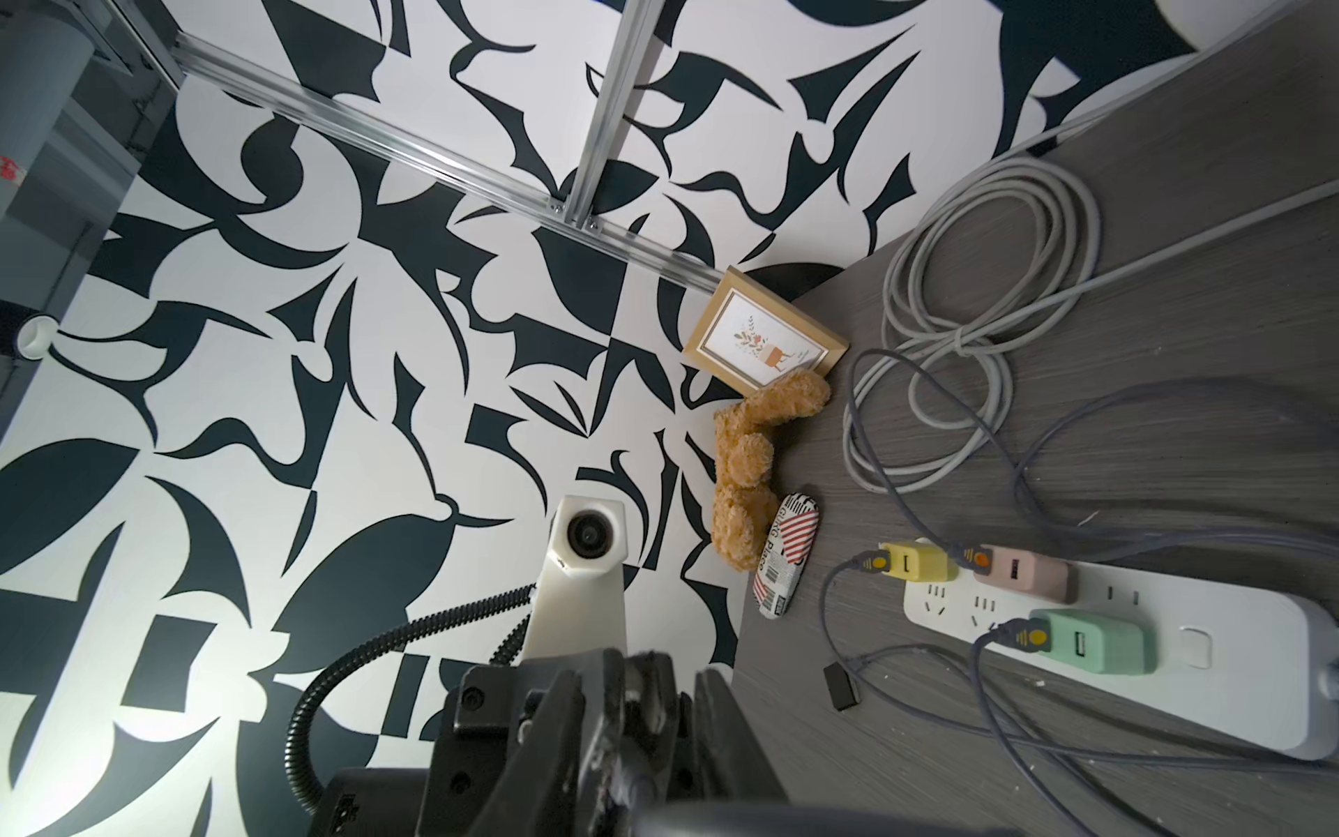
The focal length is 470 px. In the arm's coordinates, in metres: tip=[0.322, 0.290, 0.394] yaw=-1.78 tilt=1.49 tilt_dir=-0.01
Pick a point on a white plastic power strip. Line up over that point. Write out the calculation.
White plastic power strip: at (1196, 656)
Going straight down, the gripper lands: right of the image
Error right in the image ≈ -0.030 m
Error up in the image ≈ 0.087 m
Image right, in the arm's axes = (cos(yaw), sin(yaw)) = (cos(-1.78), sin(-1.78)) = (-0.208, -0.978)
Image up, in the arm's axes = (-sin(yaw), cos(yaw)) = (0.978, -0.208)
Move = error right × image right + error up × image up = -0.030 × (-0.208, -0.978) + 0.087 × (0.978, -0.208) = (0.091, 0.011) m
Goal = tip + move = (0.322, 0.290) + (0.091, 0.011) = (0.413, 0.301) m
Distance to move = √(0.091² + 0.011²) = 0.092 m
Lined up to begin with (within 0.02 m)? 0.092 ≥ 0.02, so no
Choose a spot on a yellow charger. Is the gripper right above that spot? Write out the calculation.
Yellow charger: at (918, 562)
Going straight down, the gripper lands: right of the image
Error right in the image ≈ -0.121 m
Error up in the image ≈ 0.189 m
Image right, in the arm's axes = (cos(yaw), sin(yaw)) = (cos(-1.78), sin(-1.78)) = (-0.208, -0.978)
Image up, in the arm's axes = (-sin(yaw), cos(yaw)) = (0.978, -0.208)
Move = error right × image right + error up × image up = -0.121 × (-0.208, -0.978) + 0.189 × (0.978, -0.208) = (0.210, 0.079) m
Goal = tip + move = (0.322, 0.290) + (0.210, 0.079) = (0.532, 0.369) m
Distance to move = √(0.210² + 0.079²) = 0.224 m
Lined up (within 0.02 m)? 0.224 ≥ 0.02, so no
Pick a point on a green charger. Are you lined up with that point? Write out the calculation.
Green charger: at (1093, 641)
Going straight down, the gripper lands: right of the image
Error right in the image ≈ -0.047 m
Error up in the image ≈ 0.093 m
Image right, in the arm's axes = (cos(yaw), sin(yaw)) = (cos(-1.78), sin(-1.78)) = (-0.208, -0.978)
Image up, in the arm's axes = (-sin(yaw), cos(yaw)) = (0.978, -0.208)
Move = error right × image right + error up × image up = -0.047 × (-0.208, -0.978) + 0.093 × (0.978, -0.208) = (0.101, 0.027) m
Goal = tip + move = (0.322, 0.290) + (0.101, 0.027) = (0.423, 0.317) m
Distance to move = √(0.101² + 0.027²) = 0.105 m
Lined up (within 0.02 m)? 0.105 ≥ 0.02, so no
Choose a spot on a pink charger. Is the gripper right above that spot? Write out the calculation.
Pink charger: at (1022, 574)
Going straight down, the gripper lands: right of the image
Error right in the image ≈ -0.060 m
Error up in the image ≈ 0.142 m
Image right, in the arm's axes = (cos(yaw), sin(yaw)) = (cos(-1.78), sin(-1.78)) = (-0.208, -0.978)
Image up, in the arm's axes = (-sin(yaw), cos(yaw)) = (0.978, -0.208)
Move = error right × image right + error up × image up = -0.060 × (-0.208, -0.978) + 0.142 × (0.978, -0.208) = (0.151, 0.029) m
Goal = tip + move = (0.322, 0.290) + (0.151, 0.029) = (0.473, 0.319) m
Distance to move = √(0.151² + 0.029²) = 0.154 m
Lined up (within 0.02 m)? 0.154 ≥ 0.02, so no
